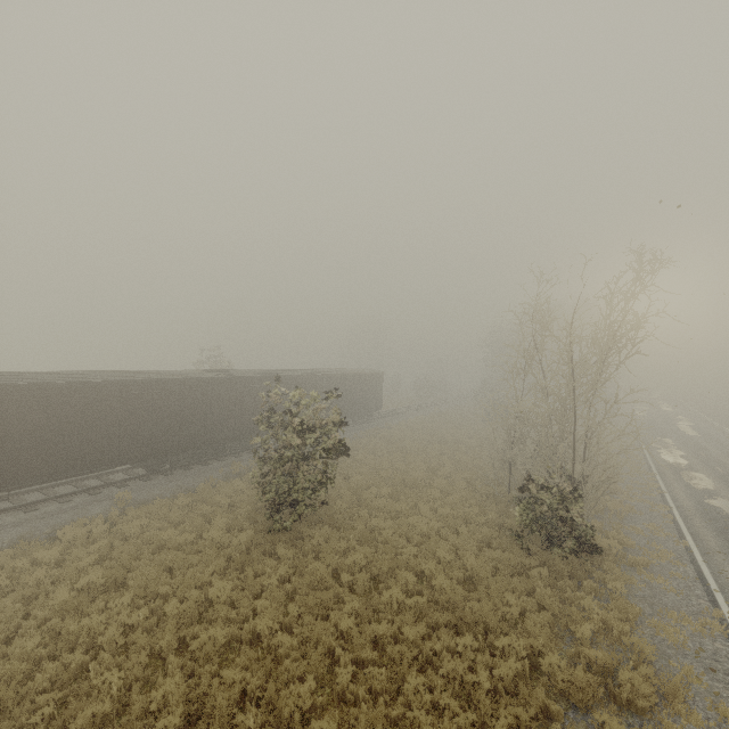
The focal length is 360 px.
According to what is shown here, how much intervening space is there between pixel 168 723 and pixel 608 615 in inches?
400

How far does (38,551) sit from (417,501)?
1371cm

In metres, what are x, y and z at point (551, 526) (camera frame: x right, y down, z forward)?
(6.49, 5.63, 12.63)

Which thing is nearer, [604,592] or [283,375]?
[604,592]

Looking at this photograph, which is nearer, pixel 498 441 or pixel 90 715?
pixel 90 715

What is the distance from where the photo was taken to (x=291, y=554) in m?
11.6

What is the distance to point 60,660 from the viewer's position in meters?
7.68

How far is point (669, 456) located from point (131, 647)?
34122mm

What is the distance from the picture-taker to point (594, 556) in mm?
12555

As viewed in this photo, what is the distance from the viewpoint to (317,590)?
9.72 metres

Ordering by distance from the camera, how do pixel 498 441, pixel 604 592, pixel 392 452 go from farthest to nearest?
pixel 498 441
pixel 392 452
pixel 604 592

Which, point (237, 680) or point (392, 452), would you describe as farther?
point (392, 452)

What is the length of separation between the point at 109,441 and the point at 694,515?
84.2 feet

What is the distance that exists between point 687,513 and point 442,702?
649 inches

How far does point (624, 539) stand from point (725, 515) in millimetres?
7150

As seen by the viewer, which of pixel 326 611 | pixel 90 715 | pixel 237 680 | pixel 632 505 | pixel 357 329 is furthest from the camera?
pixel 357 329

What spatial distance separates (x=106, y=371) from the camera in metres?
15.8

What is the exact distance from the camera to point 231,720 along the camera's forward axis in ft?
22.4

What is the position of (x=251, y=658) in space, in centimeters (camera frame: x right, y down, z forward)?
(-243, 630, 780)

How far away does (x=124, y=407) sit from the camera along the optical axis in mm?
15359

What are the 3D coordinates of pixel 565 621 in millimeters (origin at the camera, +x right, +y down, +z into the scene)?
(5192, 6634, 9414)
